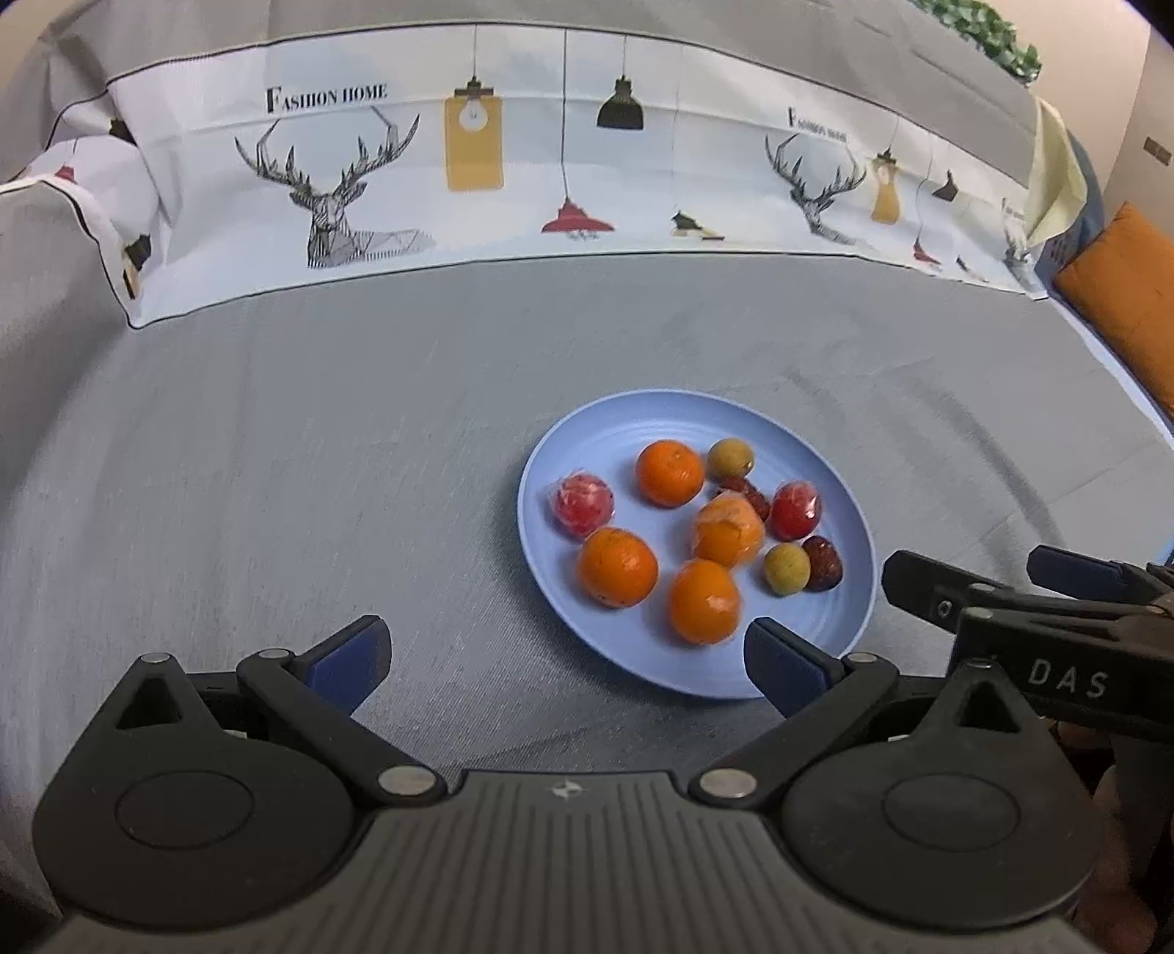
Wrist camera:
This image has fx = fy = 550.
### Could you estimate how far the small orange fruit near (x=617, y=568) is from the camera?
24.2 cm

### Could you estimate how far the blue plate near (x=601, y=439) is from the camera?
32.2 cm

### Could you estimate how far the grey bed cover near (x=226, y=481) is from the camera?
27.6 cm

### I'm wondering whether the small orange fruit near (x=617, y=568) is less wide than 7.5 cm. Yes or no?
yes

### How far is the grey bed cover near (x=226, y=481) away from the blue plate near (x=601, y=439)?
22.7 cm

